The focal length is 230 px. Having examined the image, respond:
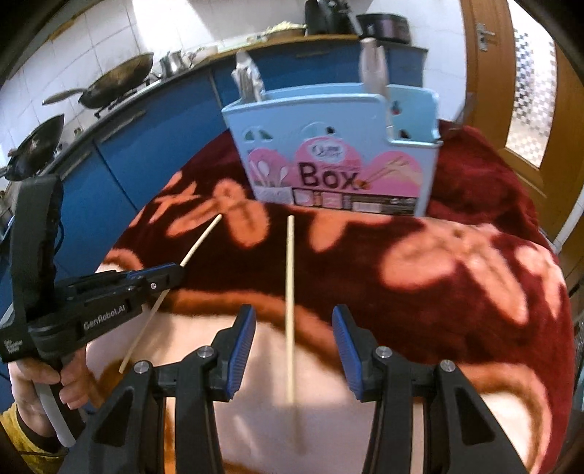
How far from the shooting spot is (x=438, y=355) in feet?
0.354

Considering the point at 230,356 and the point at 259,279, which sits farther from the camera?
the point at 259,279

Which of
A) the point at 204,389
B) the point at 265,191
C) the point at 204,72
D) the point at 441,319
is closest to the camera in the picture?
the point at 204,389

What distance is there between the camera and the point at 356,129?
0.143 metres

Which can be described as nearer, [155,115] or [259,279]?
[259,279]

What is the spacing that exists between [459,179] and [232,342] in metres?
0.281

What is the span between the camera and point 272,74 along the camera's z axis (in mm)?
545

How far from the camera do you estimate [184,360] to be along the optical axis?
0.231 ft

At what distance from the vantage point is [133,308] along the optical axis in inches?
4.45

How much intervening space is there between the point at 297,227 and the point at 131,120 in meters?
0.577

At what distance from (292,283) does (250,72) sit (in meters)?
0.220

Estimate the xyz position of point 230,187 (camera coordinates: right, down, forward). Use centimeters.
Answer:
(-8.9, -9.3, 29.9)

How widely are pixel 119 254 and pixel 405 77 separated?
4.558ft

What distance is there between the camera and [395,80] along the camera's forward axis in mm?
793

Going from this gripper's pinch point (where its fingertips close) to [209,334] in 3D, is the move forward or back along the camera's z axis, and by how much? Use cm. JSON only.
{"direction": "forward", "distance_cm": 2.2}

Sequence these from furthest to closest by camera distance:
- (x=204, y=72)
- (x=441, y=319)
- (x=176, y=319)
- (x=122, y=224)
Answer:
(x=122, y=224) > (x=204, y=72) > (x=176, y=319) > (x=441, y=319)

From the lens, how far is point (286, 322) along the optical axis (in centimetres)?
14.5

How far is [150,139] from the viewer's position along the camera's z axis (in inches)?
18.76

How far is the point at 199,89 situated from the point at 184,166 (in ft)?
1.056

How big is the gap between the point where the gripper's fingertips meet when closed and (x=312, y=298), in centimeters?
2.8

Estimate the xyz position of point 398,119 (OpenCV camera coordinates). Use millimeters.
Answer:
(102, -129, 171)

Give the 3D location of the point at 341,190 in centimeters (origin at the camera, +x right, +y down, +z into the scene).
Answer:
(4.4, -5.6, 19.2)

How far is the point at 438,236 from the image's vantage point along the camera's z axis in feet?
0.534

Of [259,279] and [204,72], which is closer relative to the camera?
[259,279]

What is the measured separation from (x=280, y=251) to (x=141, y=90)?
2.035 ft

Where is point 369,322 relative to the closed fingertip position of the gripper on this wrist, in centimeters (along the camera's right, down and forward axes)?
(4.8, 0.8, 0.5)

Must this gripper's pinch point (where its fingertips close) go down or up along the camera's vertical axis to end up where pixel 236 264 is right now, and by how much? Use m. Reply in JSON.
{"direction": "up", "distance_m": 0.027}
